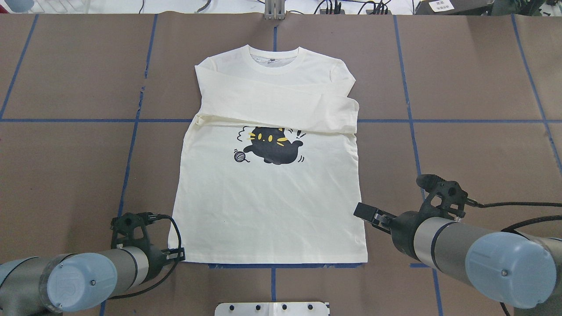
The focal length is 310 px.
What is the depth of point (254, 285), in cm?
74.0
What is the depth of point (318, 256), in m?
0.759
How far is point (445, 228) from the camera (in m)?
0.418
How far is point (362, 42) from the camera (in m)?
1.009
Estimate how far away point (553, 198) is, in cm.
82.6
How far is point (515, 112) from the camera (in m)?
0.915
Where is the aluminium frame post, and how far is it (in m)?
(274, 9), 0.989 m
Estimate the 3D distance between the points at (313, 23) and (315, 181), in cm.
55.0
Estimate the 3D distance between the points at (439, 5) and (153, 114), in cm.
104.9
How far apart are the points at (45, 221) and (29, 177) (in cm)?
13.5
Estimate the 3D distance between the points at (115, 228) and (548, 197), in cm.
106.3
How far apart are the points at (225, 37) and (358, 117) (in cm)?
50.5
